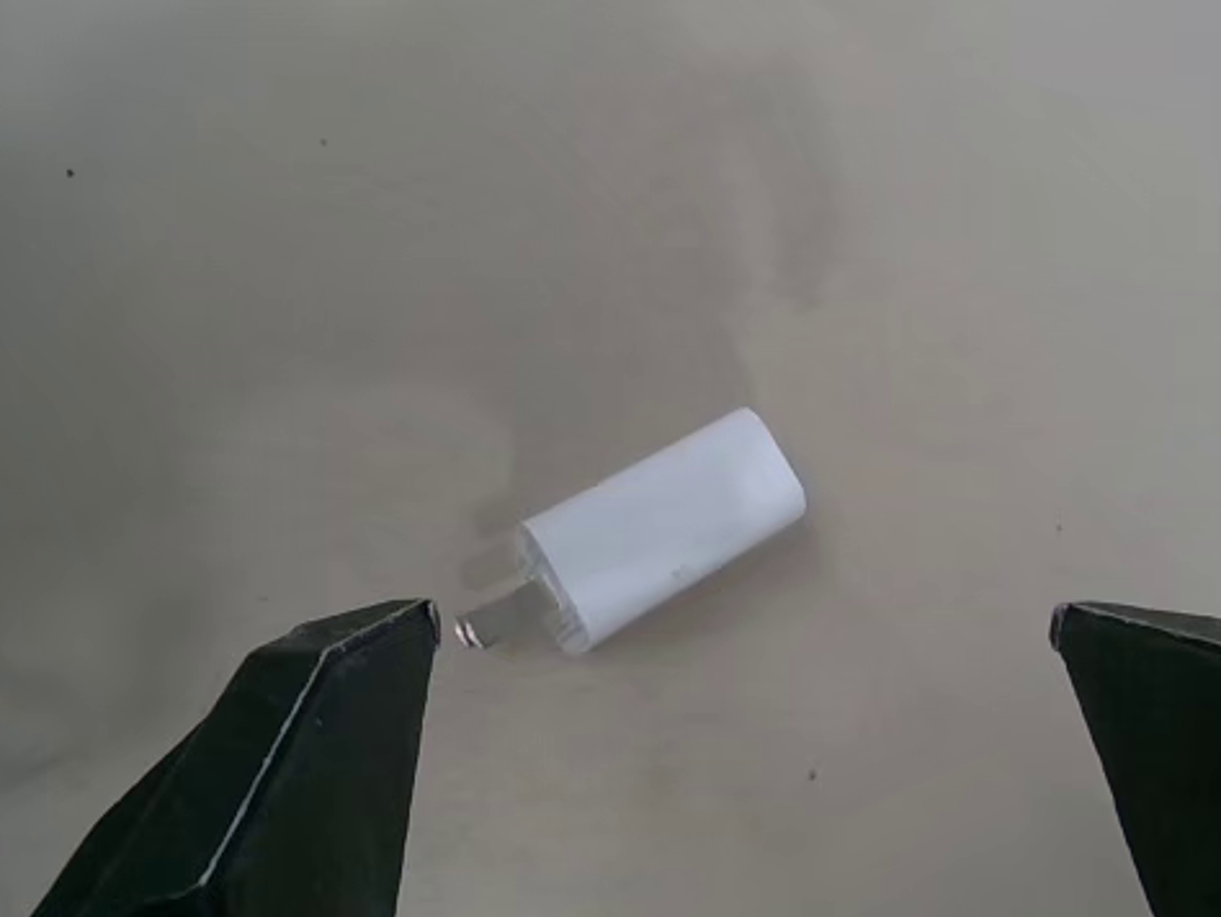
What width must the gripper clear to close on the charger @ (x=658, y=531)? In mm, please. 22 mm
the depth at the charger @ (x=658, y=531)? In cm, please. 16.8 cm
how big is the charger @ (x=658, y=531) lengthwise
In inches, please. 2.6 in
